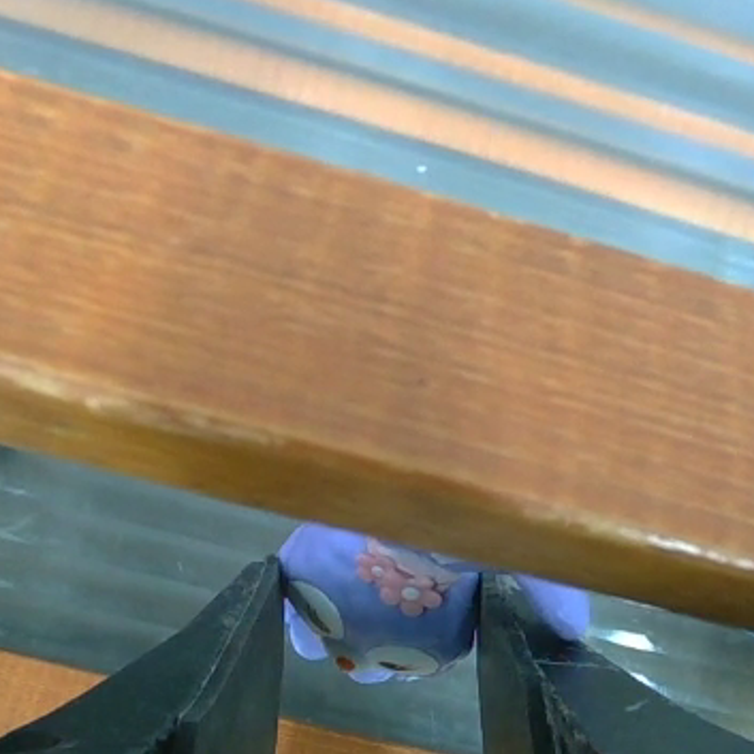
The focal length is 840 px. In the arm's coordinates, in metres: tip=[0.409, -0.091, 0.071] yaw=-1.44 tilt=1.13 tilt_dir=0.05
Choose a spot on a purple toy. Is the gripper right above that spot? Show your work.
Purple toy: at (389, 609)
Where the gripper would land: (379, 585)
Error right in the picture ≈ -0.001 m
Error up in the picture ≈ -0.006 m
Picture right, in the arm's axes = (cos(yaw), sin(yaw)) = (cos(-1.44), sin(-1.44)) = (0.130, -0.991)
Picture up, in the arm's axes = (-sin(yaw), cos(yaw)) = (0.991, 0.130)
Move = error right × picture right + error up × picture up = -0.001 × (0.130, -0.991) + (-0.006) × (0.991, 0.130) = (-0.006, 0.000) m
Target = tip + move = (0.409, -0.091) + (-0.006, 0.000) = (0.403, -0.091) m
Length of the move = √((-0.006)² + 0.000²) = 0.006 m
Lined up (within 0.02 m)? 0.006 < 0.02, so yes
